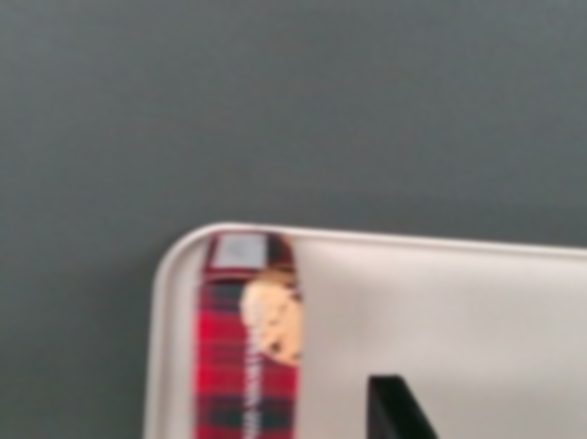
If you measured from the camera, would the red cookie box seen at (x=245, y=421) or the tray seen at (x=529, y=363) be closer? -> The red cookie box, I think.
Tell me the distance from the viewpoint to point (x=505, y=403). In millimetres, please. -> Roughly 352 mm from the viewpoint.
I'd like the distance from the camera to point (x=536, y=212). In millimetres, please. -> Approximately 345 mm.
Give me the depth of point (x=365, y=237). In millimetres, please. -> Somewhere near 331 mm.
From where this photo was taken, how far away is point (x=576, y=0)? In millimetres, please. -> That's 331 mm.
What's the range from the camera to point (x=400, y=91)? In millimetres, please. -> It's roughly 329 mm from the lens.
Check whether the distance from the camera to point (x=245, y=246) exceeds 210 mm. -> Yes.
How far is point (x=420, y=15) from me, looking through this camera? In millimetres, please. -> Maybe 324 mm.
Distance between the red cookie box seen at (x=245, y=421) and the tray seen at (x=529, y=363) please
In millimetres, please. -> Close to 158 mm.
